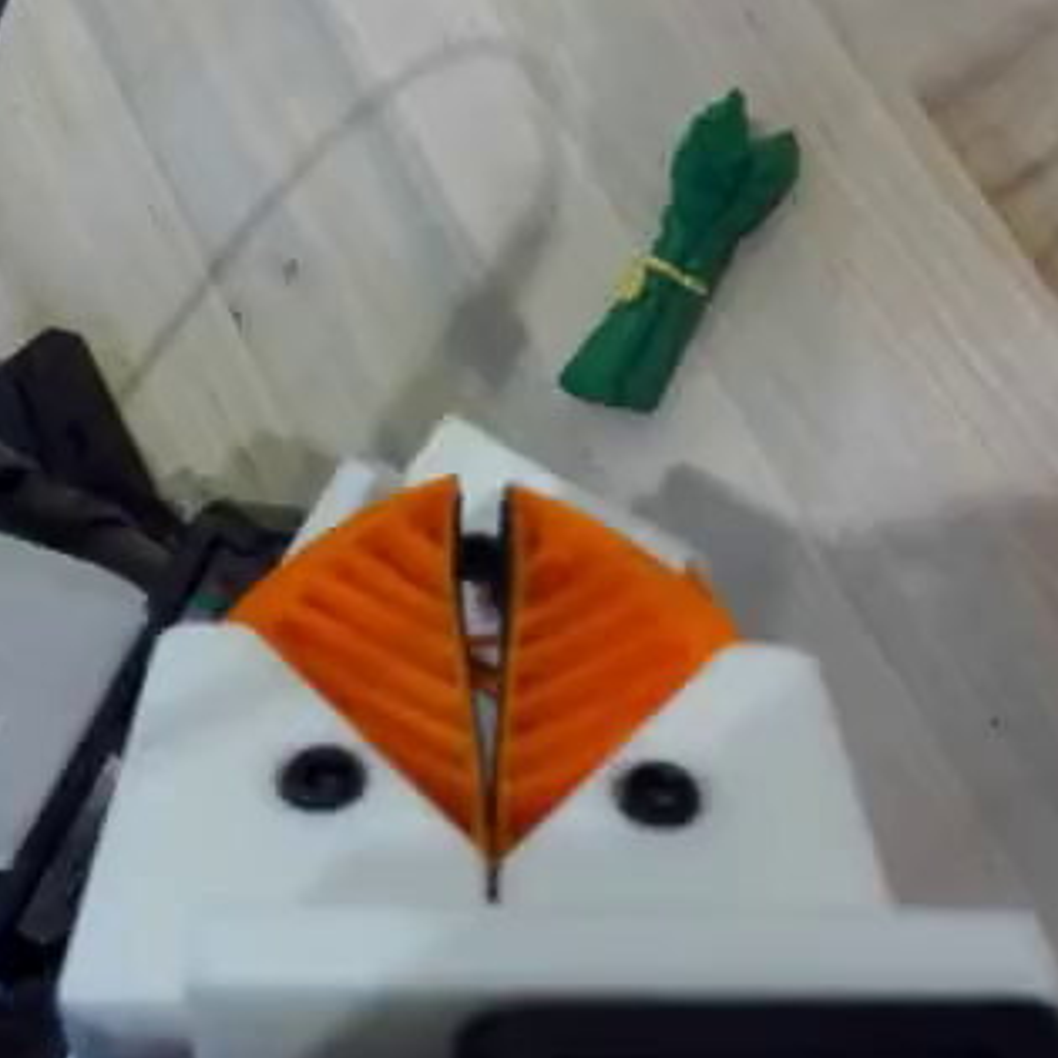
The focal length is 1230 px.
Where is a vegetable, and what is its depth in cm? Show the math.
Position in the image: (690, 253)
Edge pixels: (588, 402), (756, 131)
Span in pixels = sqrt((756 - 588)^2 + (402 - 131)^2) = 319 px
Real span ≈ 9.2 cm
Depth = focal length * real span / span in pixels = 1230 * 9.2 / 319 = 35.5 cm
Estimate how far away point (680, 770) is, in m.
0.143
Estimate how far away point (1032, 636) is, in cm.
34.4
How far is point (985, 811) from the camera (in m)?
0.347
